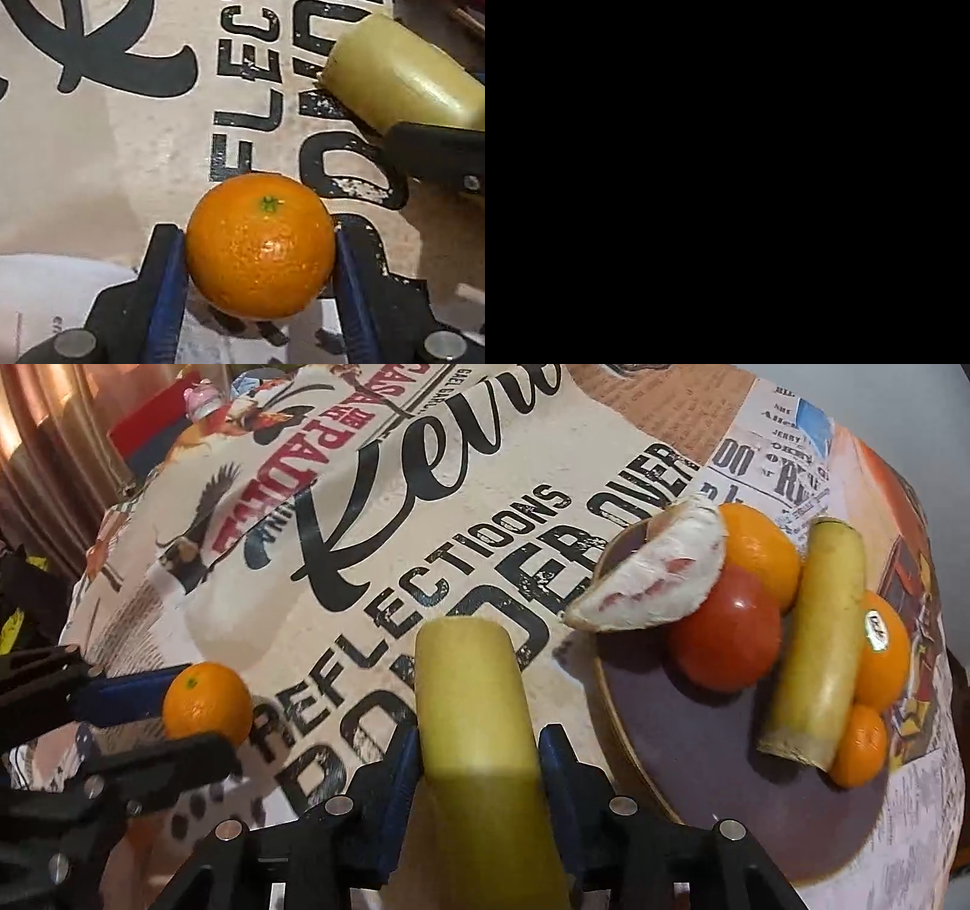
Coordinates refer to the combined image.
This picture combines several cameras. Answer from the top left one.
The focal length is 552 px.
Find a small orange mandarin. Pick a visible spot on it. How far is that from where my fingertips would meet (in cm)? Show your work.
Where the fingertips would meet: pixel (261, 244), depth ≈ 13.1 cm
Small orange mandarin: pixel (260, 245), depth ≈ 10.7 cm
Forward = object depth - fingertip depth = 10.7 - 13.1 = -2.4 cm
Right of the fingertips ≈ 0.0 cm
Down from the fingertips ≈ -0.6 cm
Distance = sqrt(forward^2 + right^2 + down^2) = sqrt((-2.4)^2 + 0.0^2 + (-0.6)^2) = 2.5 cm
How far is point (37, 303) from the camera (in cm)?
12.3
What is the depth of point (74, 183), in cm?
15.4
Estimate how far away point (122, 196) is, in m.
0.16
